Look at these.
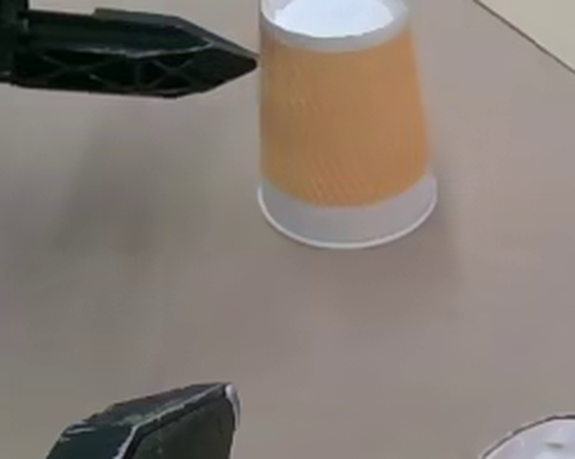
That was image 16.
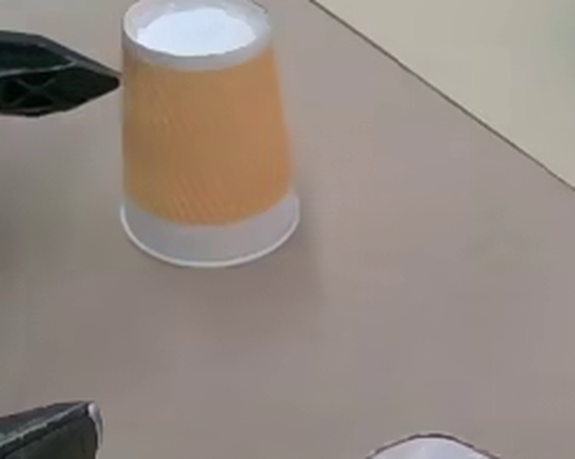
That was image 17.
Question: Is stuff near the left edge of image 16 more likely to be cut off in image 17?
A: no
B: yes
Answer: B

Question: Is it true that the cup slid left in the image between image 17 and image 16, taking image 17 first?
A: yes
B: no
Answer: B

